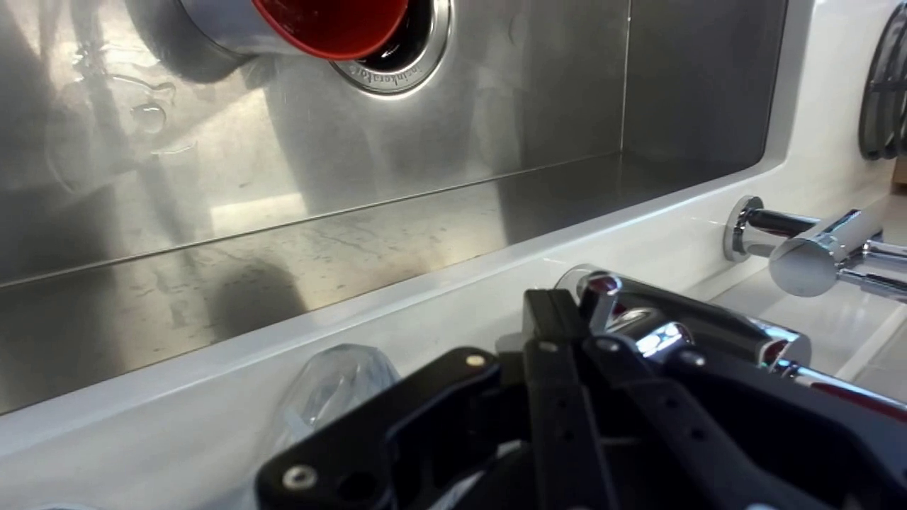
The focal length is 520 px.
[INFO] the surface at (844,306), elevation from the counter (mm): 71
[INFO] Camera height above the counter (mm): 172
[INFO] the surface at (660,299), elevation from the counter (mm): 53
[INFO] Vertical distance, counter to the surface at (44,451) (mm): 0
